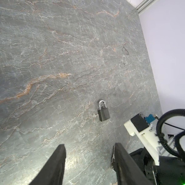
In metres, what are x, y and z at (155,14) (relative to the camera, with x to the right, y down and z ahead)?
(0.356, -0.414, 0.596)

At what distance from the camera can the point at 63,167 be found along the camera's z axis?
0.297 ft

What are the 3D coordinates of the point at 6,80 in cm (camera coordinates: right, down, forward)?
(-14.8, -2.0, 17.0)

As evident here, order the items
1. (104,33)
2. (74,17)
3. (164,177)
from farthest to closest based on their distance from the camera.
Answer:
(104,33) > (74,17) > (164,177)

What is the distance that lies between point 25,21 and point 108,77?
24.8 cm

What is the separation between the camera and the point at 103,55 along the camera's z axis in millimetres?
344

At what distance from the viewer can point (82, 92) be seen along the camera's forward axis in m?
0.263

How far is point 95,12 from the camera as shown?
0.362m

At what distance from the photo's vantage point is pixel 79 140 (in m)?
0.235

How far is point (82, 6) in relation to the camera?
32.5 cm

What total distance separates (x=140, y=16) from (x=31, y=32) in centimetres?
69.2

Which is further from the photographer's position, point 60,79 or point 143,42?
point 143,42

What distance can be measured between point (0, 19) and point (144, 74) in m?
0.539

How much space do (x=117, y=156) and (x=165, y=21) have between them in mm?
727

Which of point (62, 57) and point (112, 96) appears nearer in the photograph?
point (62, 57)

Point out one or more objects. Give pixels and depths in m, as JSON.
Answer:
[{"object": "black padlock", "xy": [104, 112], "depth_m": 0.281}]

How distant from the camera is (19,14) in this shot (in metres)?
0.203

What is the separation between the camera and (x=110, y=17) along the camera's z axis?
421 mm
